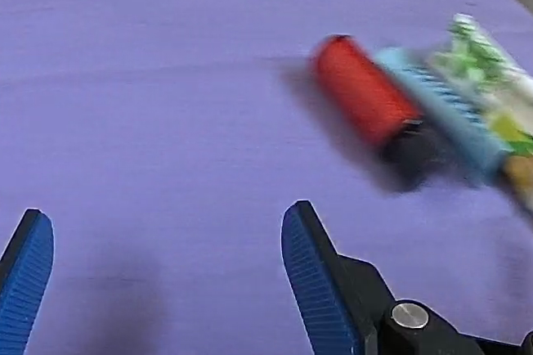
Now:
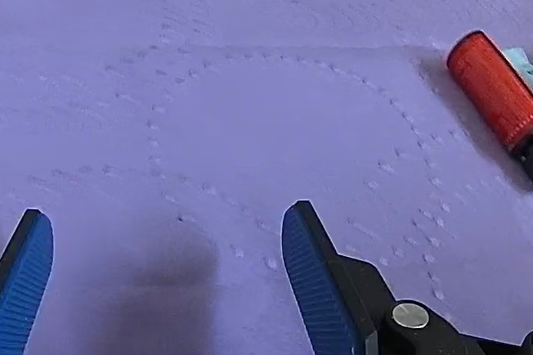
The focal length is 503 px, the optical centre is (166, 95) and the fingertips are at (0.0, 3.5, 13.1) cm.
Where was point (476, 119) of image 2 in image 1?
[342, 122]
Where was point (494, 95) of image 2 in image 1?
[355, 97]
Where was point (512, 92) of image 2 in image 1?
[377, 92]
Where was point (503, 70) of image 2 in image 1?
[367, 71]
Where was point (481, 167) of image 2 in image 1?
[341, 171]
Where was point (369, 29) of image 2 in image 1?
[233, 42]
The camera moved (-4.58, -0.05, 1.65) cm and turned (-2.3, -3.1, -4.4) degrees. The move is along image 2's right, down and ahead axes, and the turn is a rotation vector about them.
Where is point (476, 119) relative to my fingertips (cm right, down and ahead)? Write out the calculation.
Match in image 1: (342, 122)
Lens distortion: too large to triangulate
Estimated depth ≈ 17.9 cm
Right of the camera ≈ 12.8 cm
Down from the camera ≈ 1.0 cm
From the fingertips = (right, down, depth) - fingertips = (12.8, 1.0, 17.9) - (0.0, 3.5, 13.1) = (12.8, -2.5, 4.8) cm
Between the fingers? no
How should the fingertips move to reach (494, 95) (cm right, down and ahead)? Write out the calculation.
Match in image 1: (355, 97)
Lens distortion: too large to triangulate
Estimated depth ≈ 17.1 cm
Right of the camera ≈ 13.2 cm
Down from the camera ≈ 0.0 cm
From the fingertips = (right, down, depth) - fingertips = (13.2, 0.0, 17.1) - (0.0, 3.5, 13.1) = (13.2, -3.5, 4.0) cm
Between the fingers? no
